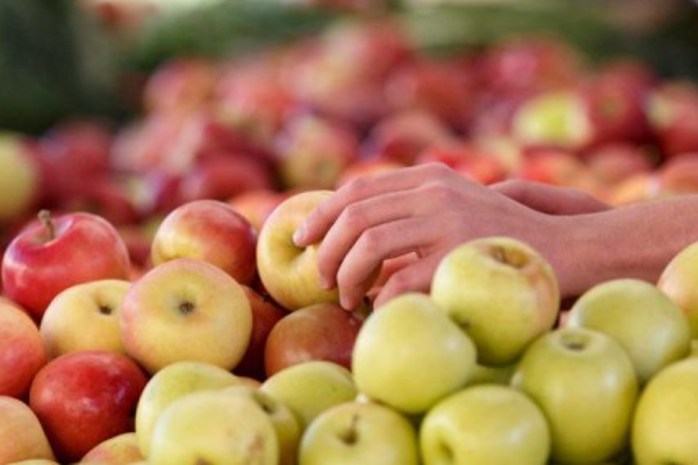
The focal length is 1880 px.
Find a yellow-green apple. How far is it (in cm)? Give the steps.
Location: (579, 393)
Edges: (549, 331), (611, 455)
Apparent size = √((611 - 549)² + (455 - 331)²) = 139 px
Actual size ≈ 6.9 cm
Distance from the camera = focal length · actual size / apparent size = 1880 · 6.9 / 139 = 93.3 cm
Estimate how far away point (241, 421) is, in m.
0.92
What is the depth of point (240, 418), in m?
0.92
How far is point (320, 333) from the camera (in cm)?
111.9
